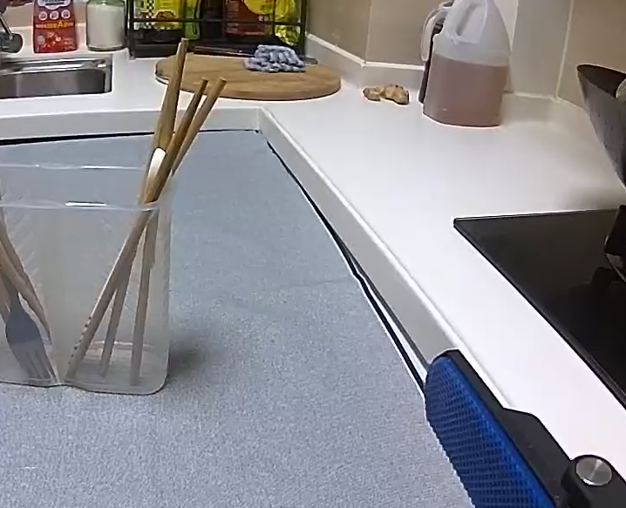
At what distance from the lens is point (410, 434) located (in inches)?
14.26

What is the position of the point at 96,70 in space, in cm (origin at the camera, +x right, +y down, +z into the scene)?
(-46.2, -40.1, 104.5)

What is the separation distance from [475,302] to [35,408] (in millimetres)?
341

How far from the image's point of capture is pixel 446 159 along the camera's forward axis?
703mm

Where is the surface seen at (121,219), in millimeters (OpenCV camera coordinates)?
(-109, -19, 291)

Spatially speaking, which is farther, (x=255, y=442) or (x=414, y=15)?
(x=414, y=15)

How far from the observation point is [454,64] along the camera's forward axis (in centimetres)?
82.0

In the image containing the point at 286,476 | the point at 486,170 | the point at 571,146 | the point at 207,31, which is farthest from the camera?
the point at 207,31

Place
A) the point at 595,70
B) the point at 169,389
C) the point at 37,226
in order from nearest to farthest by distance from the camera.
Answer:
1. the point at 37,226
2. the point at 169,389
3. the point at 595,70

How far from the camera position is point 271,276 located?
1.655 ft

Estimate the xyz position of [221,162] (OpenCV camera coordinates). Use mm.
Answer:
(-121, -123, 706)

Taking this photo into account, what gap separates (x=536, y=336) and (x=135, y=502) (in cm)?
30.7

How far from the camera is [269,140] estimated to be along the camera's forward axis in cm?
77.1

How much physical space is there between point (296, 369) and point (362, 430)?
7.4 cm

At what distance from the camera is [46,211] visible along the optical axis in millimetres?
275

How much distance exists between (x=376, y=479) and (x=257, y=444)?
8.2 centimetres

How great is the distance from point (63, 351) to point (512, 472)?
0.33m

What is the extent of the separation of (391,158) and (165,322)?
422 mm

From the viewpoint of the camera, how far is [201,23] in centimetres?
113.1

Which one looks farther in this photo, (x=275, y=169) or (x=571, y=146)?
(x=571, y=146)

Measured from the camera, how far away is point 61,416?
0.33 m

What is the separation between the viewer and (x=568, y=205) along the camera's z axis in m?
0.62

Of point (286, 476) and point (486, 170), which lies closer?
point (286, 476)
